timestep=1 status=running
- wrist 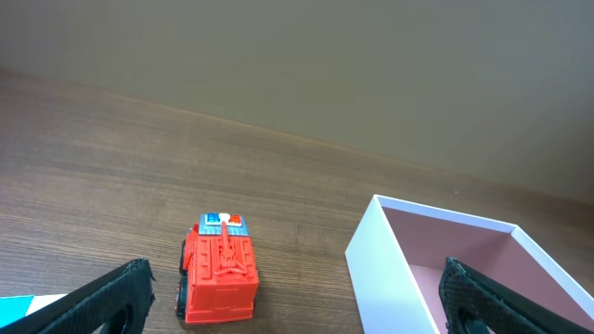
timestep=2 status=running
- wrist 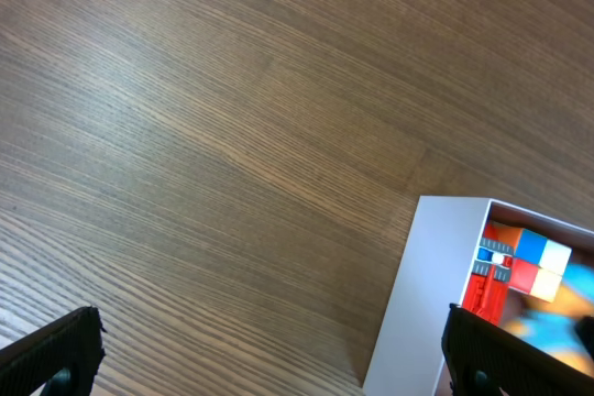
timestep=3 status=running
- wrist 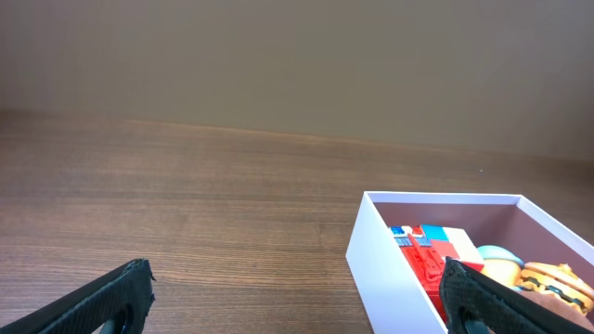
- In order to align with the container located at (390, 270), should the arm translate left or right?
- Right.
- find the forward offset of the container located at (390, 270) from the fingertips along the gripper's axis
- Approx. 0.111 metres.
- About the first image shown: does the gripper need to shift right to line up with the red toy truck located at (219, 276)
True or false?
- False.
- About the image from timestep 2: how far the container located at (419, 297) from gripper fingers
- Approx. 0.228 metres.
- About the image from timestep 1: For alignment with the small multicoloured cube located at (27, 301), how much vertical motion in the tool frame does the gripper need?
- Down by 0.078 metres.
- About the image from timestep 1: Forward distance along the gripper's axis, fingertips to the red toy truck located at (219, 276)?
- Approx. 0.087 metres.
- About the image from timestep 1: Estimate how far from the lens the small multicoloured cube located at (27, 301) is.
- Approx. 0.178 metres.
